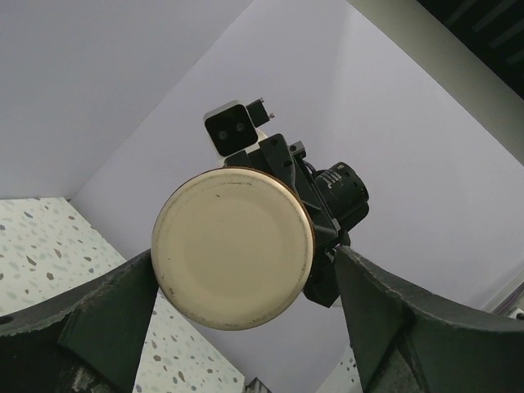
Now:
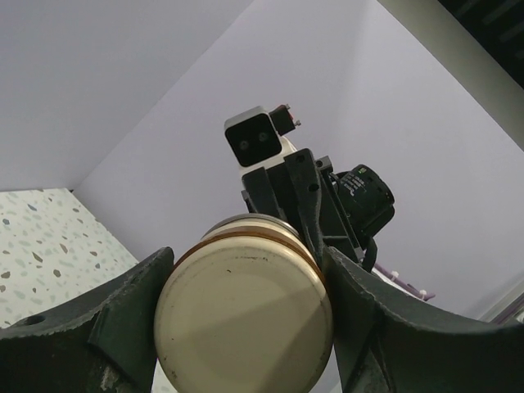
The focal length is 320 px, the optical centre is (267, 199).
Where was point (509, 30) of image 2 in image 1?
[499, 37]
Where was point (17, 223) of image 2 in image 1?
[13, 229]
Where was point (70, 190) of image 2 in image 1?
[67, 199]
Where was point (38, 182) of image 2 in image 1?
[35, 190]
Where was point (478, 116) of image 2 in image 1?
[460, 117]
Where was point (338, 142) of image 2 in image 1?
[325, 146]
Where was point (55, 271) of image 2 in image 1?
[48, 274]
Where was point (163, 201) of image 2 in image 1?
[156, 207]
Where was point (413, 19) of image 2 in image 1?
[404, 29]
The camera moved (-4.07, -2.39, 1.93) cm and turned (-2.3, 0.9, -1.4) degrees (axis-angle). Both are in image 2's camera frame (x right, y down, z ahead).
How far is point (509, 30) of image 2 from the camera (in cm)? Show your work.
Match in image 1: (499, 37)
Lens distortion: small
Without the rotation = (499, 37) rotated by (2.3, -0.9, 1.4) degrees = (500, 28)
Disparity in x = 500 - 509 = -9 px, too small to triangulate
Depth ≈ 193.8 cm
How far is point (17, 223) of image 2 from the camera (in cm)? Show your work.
Match in image 1: (13, 229)
Lens distortion: small
Without the rotation = (13, 229) rotated by (2.3, -0.9, 1.4) degrees = (5, 210)
Disparity in y = 210 - 223 = -13 px
Pixels from centre = 210 - 199 = 11 px
Depth = (focal length × move down - pixels from centre × move ahead) / disparity = (320 × (-2.39) - 11 × 1.93) / (-13) = (-764.8 - 21.23) / (-13) = -786.03 / (-13) = 60.5 cm
